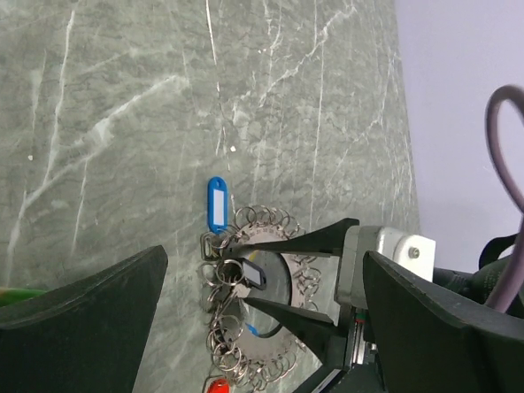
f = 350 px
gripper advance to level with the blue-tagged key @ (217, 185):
127 mm
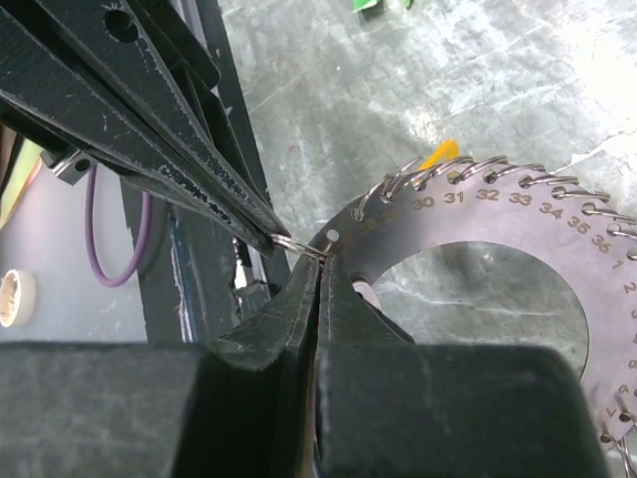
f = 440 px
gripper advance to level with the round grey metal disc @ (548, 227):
9 mm
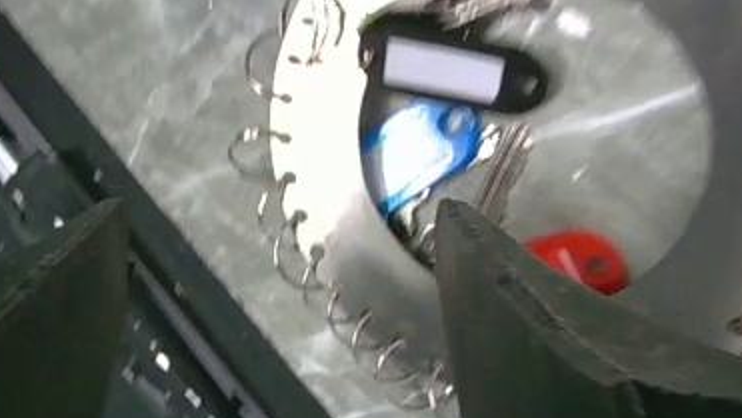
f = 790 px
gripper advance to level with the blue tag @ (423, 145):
51 mm
